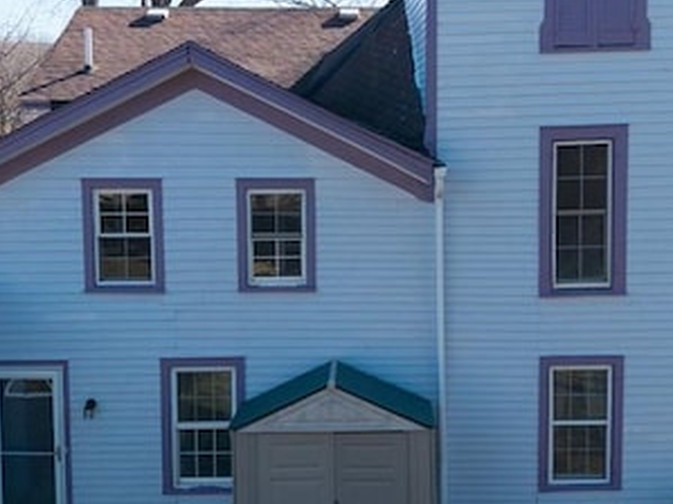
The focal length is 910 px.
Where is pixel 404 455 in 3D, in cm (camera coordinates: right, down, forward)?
(75, 224, 1007)

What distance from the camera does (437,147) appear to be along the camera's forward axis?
11.0 m

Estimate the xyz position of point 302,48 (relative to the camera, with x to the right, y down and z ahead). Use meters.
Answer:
(-0.57, -3.45, 15.21)

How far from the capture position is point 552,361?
1129 cm

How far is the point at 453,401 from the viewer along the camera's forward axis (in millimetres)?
11401

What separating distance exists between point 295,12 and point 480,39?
6.35 meters

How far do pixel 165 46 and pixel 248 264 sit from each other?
5.49 metres

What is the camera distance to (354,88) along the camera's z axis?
13.6m

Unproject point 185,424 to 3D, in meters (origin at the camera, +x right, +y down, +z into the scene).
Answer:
(-1.87, 2.13, 11.41)

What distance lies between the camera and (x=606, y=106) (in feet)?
35.6

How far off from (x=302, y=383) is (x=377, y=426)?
44.9 inches

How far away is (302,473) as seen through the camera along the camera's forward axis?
1016 centimetres

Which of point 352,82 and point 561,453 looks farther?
point 352,82

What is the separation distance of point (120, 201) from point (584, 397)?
20.6 ft

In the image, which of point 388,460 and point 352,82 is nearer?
point 388,460

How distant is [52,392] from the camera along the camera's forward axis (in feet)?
37.2

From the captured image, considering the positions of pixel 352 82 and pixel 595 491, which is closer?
pixel 595 491

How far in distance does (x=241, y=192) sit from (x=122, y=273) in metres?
1.78

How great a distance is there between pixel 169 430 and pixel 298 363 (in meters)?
1.80

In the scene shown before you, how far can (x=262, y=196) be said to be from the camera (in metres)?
11.1

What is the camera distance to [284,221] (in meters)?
11.2
